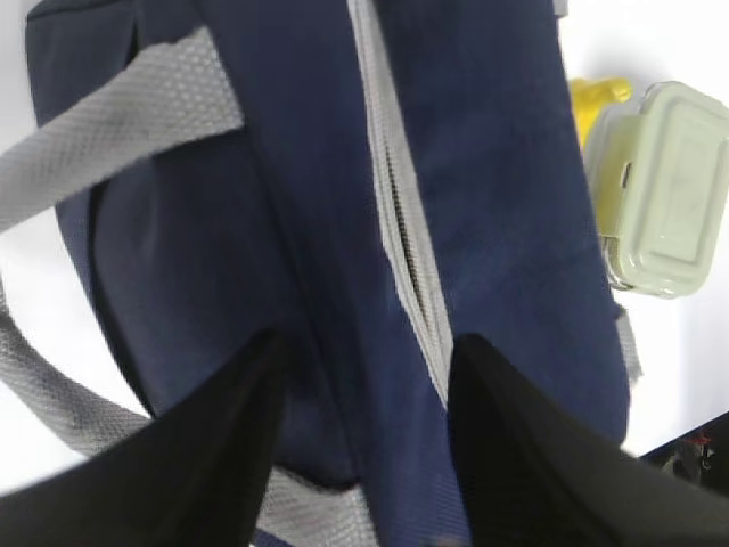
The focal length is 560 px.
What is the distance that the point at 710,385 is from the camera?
1.661 feet

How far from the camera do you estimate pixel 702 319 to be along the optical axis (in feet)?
1.60

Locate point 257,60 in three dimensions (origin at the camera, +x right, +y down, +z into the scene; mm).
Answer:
(-18, -33, 97)

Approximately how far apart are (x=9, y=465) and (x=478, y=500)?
0.28m

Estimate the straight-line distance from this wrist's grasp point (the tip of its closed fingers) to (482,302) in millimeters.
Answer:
38

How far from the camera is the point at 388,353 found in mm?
114

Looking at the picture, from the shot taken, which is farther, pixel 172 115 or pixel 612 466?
pixel 172 115

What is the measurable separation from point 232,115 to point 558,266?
90mm

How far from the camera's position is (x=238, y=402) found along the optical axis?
0.289 ft

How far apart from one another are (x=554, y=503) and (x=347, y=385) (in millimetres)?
46

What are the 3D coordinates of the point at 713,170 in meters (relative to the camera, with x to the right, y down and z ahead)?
(0.221, -0.053, 0.359)

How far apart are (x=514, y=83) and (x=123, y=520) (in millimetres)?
114

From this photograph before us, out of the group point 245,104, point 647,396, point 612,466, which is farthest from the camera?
point 647,396

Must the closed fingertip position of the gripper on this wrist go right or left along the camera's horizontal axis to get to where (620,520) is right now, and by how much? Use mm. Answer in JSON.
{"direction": "right", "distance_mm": 24}

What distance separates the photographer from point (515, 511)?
8.9cm

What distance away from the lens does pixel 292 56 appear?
0.325ft

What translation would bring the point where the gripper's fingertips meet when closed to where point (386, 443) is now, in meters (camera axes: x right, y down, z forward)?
(0.002, 0.007, -0.006)

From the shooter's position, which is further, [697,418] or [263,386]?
[697,418]

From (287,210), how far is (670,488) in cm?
7.2

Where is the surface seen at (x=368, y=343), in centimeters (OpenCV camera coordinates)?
(0.1, 1.7, 11.0)

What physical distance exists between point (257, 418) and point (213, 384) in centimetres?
1.3

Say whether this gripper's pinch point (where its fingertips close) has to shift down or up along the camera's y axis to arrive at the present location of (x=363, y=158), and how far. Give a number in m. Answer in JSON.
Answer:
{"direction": "up", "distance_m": 0.050}

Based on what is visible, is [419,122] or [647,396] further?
[647,396]

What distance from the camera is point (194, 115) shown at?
0.10 meters

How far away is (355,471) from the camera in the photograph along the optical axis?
11.2cm

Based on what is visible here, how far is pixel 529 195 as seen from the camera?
0.450 ft

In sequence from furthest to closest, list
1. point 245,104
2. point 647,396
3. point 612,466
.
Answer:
1. point 647,396
2. point 245,104
3. point 612,466
